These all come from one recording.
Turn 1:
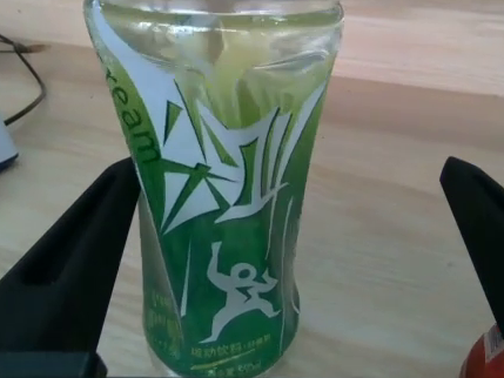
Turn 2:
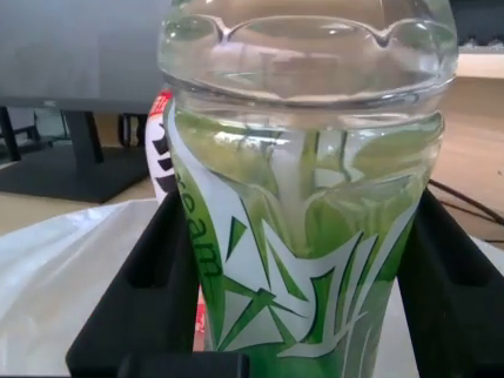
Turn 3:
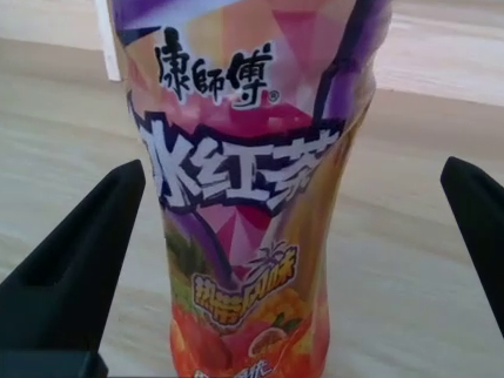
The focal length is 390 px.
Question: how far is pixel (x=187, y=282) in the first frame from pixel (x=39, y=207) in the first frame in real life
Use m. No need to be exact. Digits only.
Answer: 0.22

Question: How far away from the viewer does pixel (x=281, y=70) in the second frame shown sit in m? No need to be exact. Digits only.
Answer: 0.07

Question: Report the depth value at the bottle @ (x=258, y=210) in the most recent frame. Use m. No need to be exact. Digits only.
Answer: 0.08

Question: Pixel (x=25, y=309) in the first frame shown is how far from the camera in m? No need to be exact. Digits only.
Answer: 0.07

